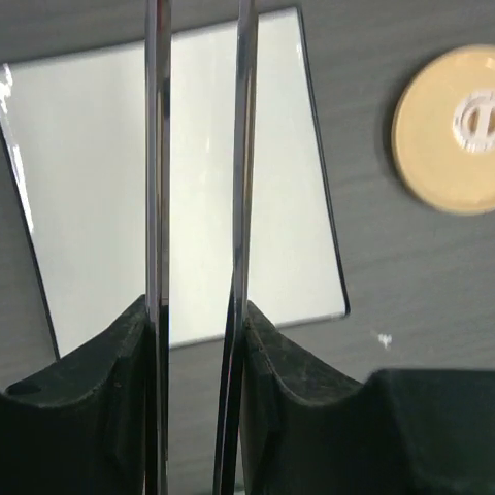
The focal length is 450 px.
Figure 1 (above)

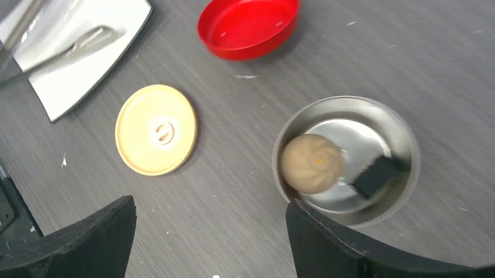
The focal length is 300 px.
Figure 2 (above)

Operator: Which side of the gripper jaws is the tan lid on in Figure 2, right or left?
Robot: left
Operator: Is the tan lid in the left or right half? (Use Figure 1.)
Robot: right
